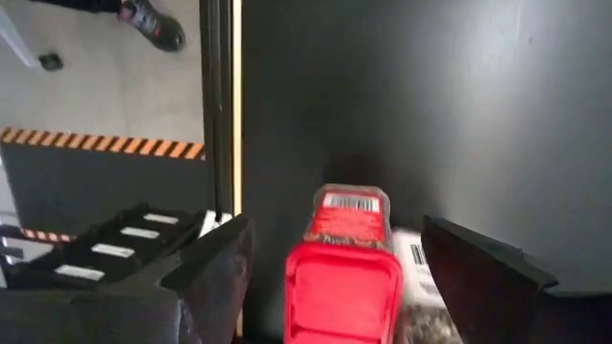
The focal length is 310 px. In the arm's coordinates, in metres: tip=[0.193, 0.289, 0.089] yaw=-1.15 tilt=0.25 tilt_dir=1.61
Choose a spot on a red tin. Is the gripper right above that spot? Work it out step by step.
Red tin: pixel (343, 266)
Going straight down, the gripper lands at: (359, 165)
Gap right in the picture ≈ 0.001 m
Gap up in the picture ≈ -0.023 m
Picture right, in the arm's axes = (cos(yaw), sin(yaw)) = (cos(-1.15), sin(-1.15)) = (0.408, -0.913)
Picture up, in the arm's axes = (-sin(yaw), cos(yaw)) = (0.913, 0.408)
Move = gap right × picture right + gap up × picture up = 0.001 × (0.408, -0.913) + (-0.023) × (0.913, 0.408) = (-0.021, -0.010) m
Goal = tip + move = (0.193, 0.289) + (-0.021, -0.010) = (0.172, 0.279) m
Length of the move = √((-0.021)² + (-0.010)²) = 0.023 m
Lined up (within 0.02 m)? 0.023 ≥ 0.02, so no
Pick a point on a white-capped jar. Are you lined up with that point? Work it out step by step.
White-capped jar: pixel (416, 278)
Going straight down, the gripper lands at: (359, 165)
Gap right in the picture ≈ 0.035 m
Gap up in the picture ≈ -0.051 m
Picture right, in the arm's axes = (cos(yaw), sin(yaw)) = (cos(-1.15), sin(-1.15)) = (0.408, -0.913)
Picture up, in the arm's axes = (-sin(yaw), cos(yaw)) = (0.913, 0.408)
Move = gap right × picture right + gap up × picture up = 0.035 × (0.408, -0.913) + (-0.051) × (0.913, 0.408) = (-0.032, -0.053) m
Goal = tip + move = (0.193, 0.289) + (-0.032, -0.053) = (0.161, 0.236) m
Length of the move = √((-0.032)² + (-0.053)²) = 0.062 m
Lined up (within 0.02 m)? 0.062 ≥ 0.02, so no
